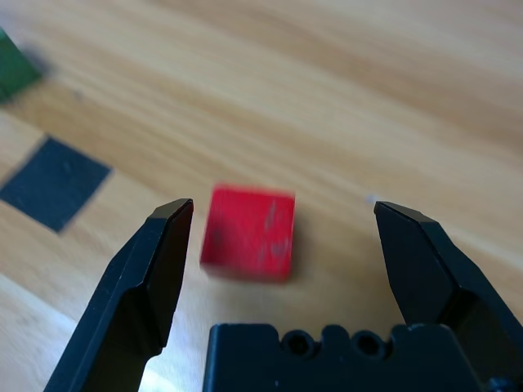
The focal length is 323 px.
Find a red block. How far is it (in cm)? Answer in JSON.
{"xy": [248, 232], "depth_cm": 14.0}
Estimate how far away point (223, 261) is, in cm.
13.5
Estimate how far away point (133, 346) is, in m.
0.08
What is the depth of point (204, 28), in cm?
25.2
